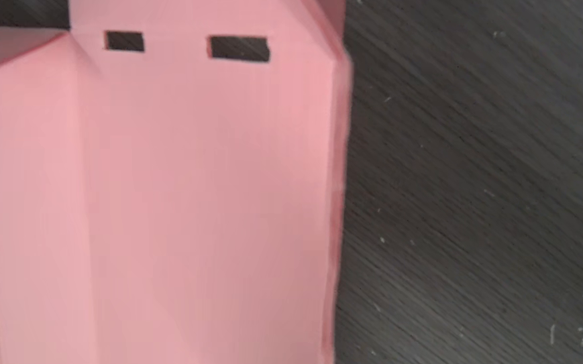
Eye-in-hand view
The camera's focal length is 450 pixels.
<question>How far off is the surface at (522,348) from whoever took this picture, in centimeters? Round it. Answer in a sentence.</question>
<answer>From where the picture was taken, the surface at (522,348) is about 17 cm away.</answer>
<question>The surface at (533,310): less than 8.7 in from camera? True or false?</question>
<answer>true</answer>
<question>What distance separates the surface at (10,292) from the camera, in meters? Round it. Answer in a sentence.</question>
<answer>Relative to the camera, the surface at (10,292) sits at a depth of 0.15 m.</answer>
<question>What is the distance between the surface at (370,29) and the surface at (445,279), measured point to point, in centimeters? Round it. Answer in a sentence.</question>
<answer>Measured in 3D, the distance from the surface at (370,29) to the surface at (445,279) is 10 cm.</answer>
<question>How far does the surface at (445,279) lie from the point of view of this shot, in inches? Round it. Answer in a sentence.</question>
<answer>The surface at (445,279) has a depth from the camera of 7 in.</answer>
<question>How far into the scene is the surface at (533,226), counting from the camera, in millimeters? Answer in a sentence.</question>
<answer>From the lens, the surface at (533,226) is about 171 mm away.</answer>
